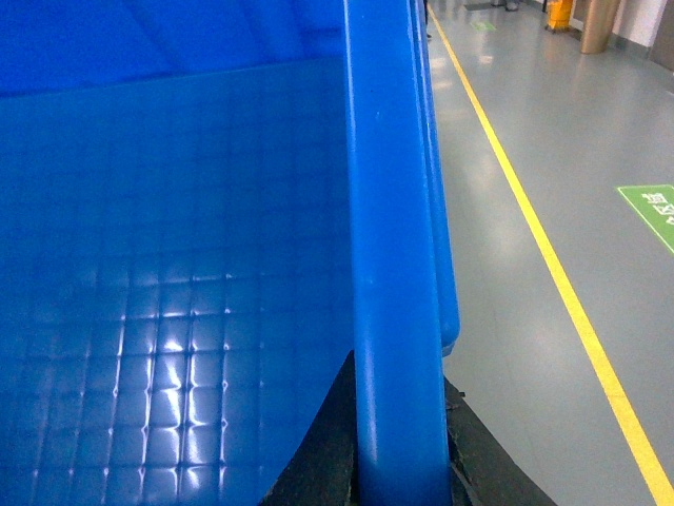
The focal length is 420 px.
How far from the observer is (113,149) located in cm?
27.9

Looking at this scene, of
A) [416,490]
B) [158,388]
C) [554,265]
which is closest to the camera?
[416,490]

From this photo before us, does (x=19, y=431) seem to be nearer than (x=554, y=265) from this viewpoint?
Yes

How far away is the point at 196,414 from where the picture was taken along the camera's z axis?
0.232m

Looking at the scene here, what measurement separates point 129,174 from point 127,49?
0.077 m

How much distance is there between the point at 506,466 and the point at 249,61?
0.915 ft

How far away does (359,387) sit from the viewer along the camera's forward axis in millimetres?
74

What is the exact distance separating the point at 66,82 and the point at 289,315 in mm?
221

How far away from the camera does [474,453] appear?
6.7 centimetres

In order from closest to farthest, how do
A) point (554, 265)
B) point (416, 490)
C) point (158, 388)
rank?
point (416, 490) → point (158, 388) → point (554, 265)

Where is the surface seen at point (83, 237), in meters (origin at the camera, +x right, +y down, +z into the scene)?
(-0.167, -0.016, 0.269)

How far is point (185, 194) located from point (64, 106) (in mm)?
112

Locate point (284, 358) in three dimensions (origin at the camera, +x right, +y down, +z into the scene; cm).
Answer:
(-3.3, 5.4, 23.4)

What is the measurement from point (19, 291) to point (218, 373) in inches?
5.60

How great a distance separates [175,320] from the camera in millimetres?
251

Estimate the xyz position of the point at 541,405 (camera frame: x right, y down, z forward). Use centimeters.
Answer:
(56.9, 41.3, 121.3)

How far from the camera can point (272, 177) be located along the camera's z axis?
0.861 ft

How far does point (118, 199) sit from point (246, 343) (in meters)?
0.129

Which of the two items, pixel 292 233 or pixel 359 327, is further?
pixel 292 233

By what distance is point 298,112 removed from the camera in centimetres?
26.9

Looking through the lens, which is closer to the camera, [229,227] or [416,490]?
[416,490]

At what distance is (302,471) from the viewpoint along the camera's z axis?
0.064m

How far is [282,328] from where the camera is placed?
0.785ft
